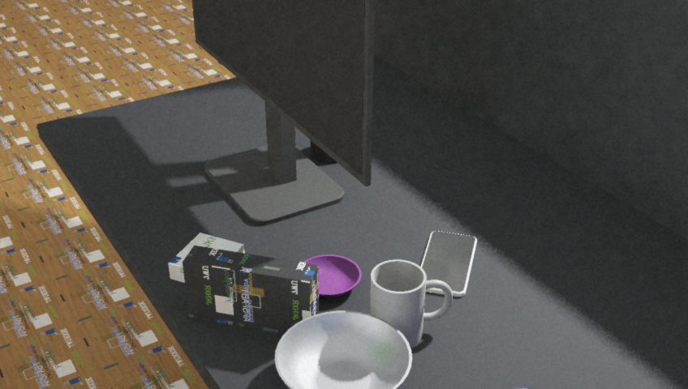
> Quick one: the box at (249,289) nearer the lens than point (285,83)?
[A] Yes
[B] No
[A] Yes
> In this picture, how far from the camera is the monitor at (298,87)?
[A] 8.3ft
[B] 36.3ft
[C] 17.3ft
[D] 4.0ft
[D] 4.0ft
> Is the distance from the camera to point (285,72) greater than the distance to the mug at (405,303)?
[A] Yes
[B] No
[A] Yes
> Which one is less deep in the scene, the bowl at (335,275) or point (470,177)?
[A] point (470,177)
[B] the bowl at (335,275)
[B] the bowl at (335,275)
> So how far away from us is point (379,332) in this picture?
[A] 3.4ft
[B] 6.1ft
[A] 3.4ft
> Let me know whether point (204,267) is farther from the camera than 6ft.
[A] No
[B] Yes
[A] No
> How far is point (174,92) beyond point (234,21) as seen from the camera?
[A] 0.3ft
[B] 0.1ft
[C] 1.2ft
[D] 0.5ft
[C] 1.2ft
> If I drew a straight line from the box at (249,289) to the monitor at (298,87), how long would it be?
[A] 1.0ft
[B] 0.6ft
[A] 1.0ft
